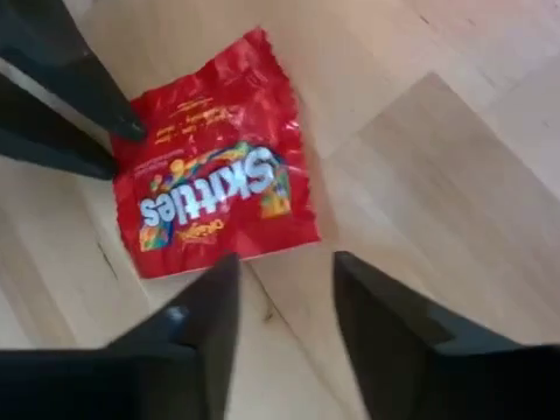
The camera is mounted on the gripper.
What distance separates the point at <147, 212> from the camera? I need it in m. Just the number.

0.145

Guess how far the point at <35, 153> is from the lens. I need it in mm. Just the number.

138

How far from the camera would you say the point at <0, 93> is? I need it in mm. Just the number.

144

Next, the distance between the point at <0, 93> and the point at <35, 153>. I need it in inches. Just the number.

1.2

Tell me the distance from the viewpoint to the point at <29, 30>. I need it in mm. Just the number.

115

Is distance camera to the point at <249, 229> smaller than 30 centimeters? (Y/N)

Y

